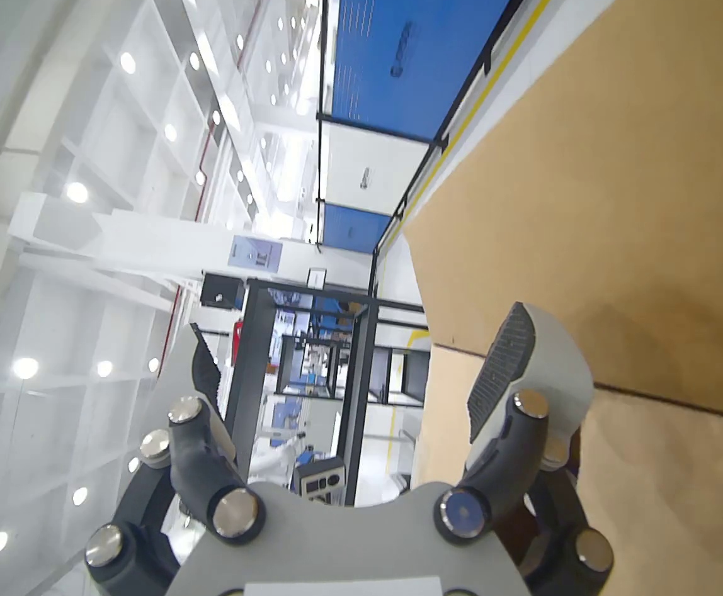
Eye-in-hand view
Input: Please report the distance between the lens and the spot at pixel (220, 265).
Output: 3.821 meters
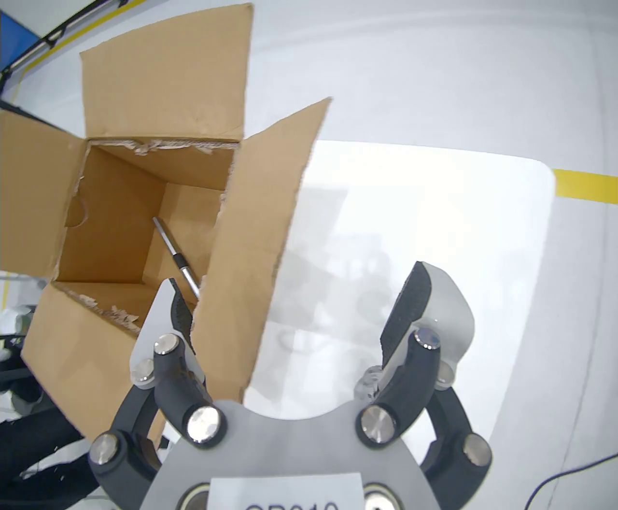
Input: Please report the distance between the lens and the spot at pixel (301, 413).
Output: 0.345 meters
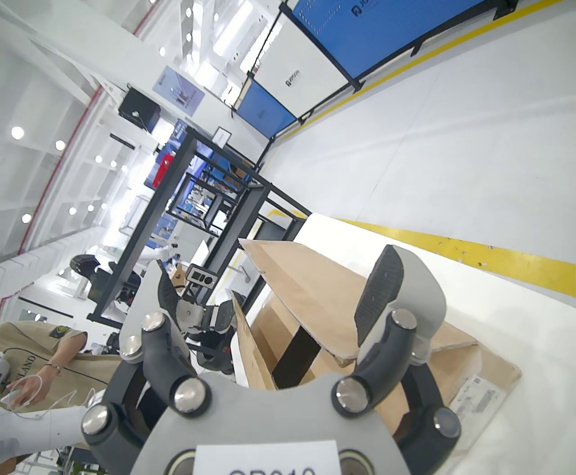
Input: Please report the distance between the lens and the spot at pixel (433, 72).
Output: 1.498 meters
